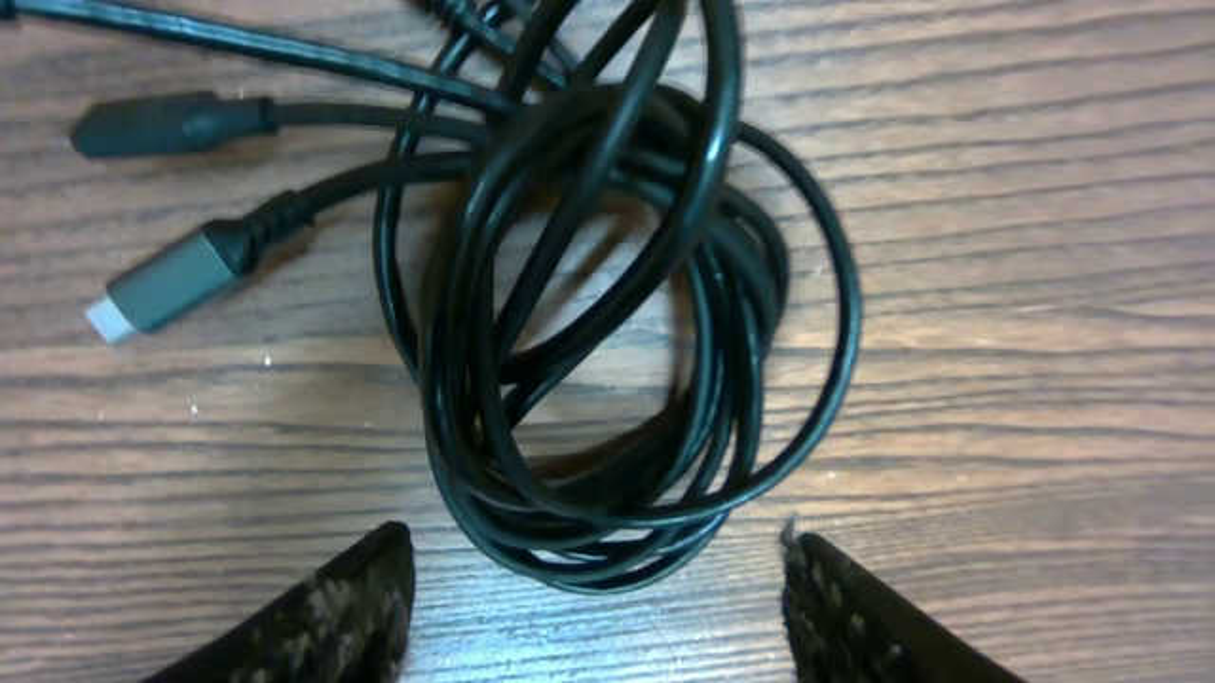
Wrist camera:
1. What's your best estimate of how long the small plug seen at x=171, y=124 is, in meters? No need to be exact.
0.03 meters.
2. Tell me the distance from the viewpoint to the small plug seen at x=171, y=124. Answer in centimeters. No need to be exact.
11 centimeters.
